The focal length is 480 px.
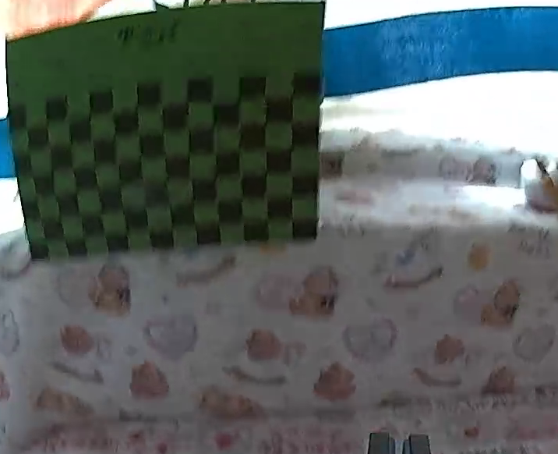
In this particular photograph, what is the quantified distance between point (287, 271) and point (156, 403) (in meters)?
0.140

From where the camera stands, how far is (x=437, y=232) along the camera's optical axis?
11.36 inches

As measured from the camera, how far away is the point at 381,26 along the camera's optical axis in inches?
14.25

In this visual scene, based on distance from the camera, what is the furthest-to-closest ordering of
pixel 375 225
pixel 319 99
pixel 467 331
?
pixel 467 331, pixel 375 225, pixel 319 99

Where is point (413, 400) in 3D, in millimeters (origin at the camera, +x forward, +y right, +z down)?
(331, 99, 129)

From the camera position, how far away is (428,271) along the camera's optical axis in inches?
11.67

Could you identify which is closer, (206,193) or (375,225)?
(206,193)

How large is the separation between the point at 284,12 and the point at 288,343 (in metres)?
0.204

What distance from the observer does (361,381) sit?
0.325m

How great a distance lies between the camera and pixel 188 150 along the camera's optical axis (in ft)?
0.805

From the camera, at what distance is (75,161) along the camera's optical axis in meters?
0.244

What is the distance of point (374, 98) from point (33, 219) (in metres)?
0.269

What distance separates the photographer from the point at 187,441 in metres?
0.309

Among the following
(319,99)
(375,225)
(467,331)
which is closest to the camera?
(319,99)

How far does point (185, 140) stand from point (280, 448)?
20.7 cm

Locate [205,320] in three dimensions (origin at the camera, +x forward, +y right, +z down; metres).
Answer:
(0.303, -0.048, 0.058)

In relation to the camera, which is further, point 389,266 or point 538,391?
point 538,391

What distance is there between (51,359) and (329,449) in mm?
208

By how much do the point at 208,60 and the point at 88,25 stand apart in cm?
6.9

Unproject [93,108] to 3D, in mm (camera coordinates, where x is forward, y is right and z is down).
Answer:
(235, -99, -65)

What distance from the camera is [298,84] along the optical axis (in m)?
0.234

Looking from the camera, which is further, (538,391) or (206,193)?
(538,391)

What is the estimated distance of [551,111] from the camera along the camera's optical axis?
0.367m
